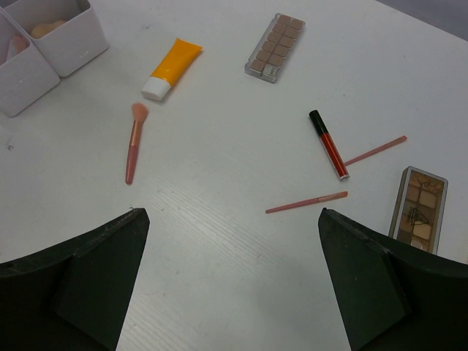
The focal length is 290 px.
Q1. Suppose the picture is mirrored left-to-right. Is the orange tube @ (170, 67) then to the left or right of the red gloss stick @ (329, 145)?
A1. right

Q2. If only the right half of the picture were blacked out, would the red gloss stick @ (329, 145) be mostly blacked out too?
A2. yes

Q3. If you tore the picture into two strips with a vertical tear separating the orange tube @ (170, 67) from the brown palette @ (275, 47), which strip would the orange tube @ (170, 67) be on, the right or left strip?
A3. left

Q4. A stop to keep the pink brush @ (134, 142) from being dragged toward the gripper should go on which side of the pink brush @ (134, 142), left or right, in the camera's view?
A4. right

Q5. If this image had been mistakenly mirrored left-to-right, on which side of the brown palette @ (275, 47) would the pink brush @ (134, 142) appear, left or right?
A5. right

